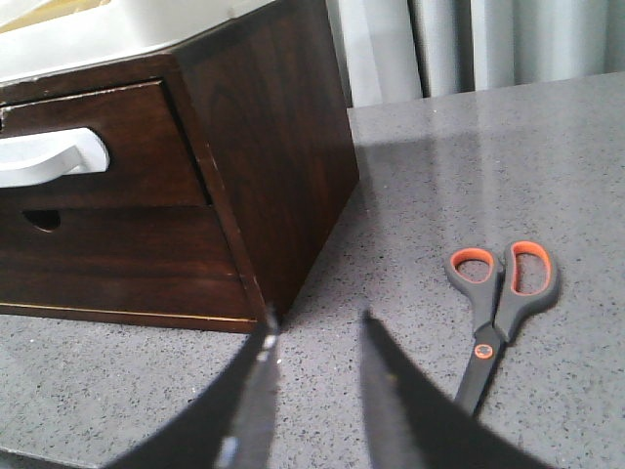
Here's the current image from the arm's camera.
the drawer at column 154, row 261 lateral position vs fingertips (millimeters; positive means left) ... 116
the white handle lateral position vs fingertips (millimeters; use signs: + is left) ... 168
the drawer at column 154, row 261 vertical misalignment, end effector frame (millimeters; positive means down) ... 78
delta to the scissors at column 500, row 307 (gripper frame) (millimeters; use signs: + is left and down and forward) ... (-124, 93, 179)
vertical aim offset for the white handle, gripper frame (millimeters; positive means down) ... -5
